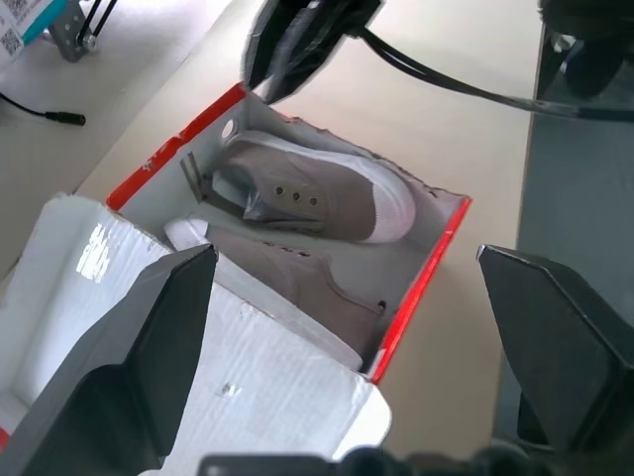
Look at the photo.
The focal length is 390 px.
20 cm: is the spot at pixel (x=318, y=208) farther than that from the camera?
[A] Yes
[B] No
A
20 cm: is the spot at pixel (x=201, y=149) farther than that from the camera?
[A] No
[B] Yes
B
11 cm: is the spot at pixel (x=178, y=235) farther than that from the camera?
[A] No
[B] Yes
B
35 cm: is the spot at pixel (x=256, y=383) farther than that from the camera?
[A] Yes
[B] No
B
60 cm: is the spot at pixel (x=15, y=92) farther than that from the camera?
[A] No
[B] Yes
A
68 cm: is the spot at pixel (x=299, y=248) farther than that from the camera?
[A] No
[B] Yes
A
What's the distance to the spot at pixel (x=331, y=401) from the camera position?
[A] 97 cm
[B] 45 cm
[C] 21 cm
C
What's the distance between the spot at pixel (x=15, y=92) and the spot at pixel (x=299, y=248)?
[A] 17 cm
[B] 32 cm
B
